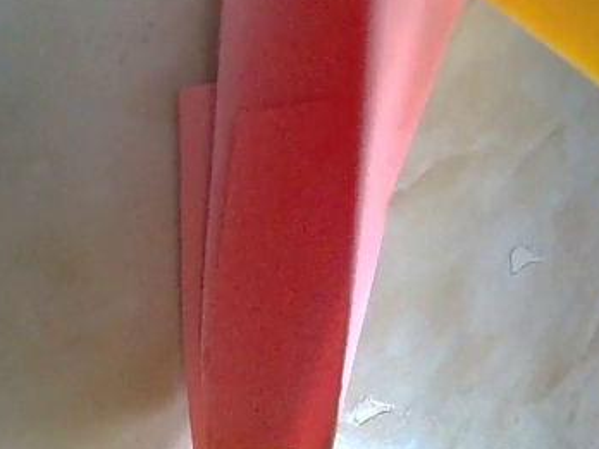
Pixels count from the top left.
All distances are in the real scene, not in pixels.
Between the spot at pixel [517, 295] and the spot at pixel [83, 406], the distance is 11 cm.
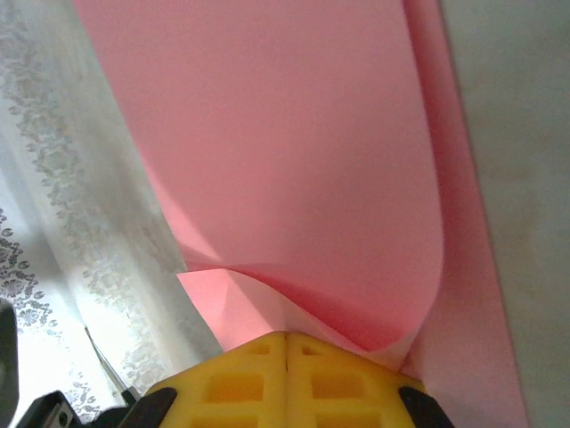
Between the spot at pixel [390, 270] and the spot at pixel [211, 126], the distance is 5 cm.
